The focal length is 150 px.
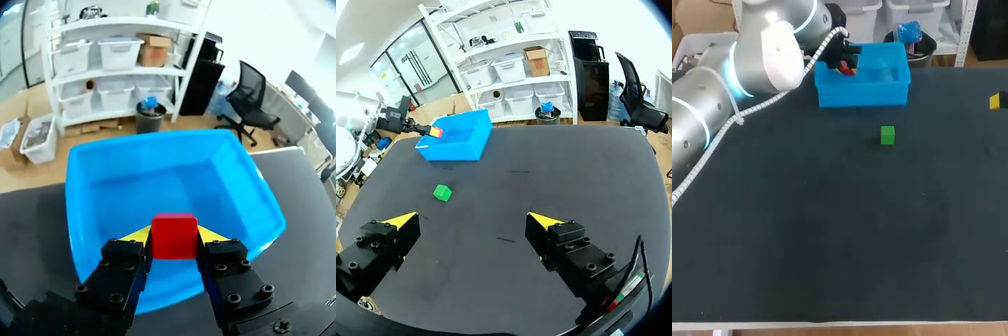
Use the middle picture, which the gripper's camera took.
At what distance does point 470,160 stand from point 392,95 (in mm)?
5029

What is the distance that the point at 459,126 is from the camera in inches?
20.56

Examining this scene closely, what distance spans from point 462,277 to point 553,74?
1485 mm

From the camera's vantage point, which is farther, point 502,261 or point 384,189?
point 384,189

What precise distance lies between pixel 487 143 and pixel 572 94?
123.3 cm

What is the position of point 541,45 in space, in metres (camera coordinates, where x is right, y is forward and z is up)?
(0.489, 1.186, 1.325)

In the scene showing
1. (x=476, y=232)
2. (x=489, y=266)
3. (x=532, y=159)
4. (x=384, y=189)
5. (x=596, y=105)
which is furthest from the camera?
(x=596, y=105)

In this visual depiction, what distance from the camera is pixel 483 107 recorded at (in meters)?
1.542

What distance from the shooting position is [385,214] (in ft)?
1.179

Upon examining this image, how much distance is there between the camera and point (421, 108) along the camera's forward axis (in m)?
3.152

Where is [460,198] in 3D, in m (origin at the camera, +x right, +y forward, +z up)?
(-0.103, 0.344, -0.075)

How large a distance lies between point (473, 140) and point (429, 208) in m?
0.218

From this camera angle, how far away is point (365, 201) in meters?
0.425

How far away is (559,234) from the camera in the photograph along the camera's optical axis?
7.1 cm

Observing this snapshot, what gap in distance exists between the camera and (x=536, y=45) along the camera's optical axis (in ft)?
3.907

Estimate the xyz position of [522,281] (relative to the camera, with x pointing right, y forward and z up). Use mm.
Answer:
(41, 196, -192)

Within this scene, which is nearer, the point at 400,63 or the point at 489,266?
the point at 489,266

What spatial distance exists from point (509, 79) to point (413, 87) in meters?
3.509

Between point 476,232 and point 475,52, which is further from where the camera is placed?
point 475,52

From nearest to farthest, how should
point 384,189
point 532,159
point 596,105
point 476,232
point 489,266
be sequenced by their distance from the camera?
point 489,266 < point 476,232 < point 532,159 < point 384,189 < point 596,105

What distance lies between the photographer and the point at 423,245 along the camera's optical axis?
10.79 inches

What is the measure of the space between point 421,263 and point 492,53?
195.1 cm

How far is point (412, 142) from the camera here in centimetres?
62.0
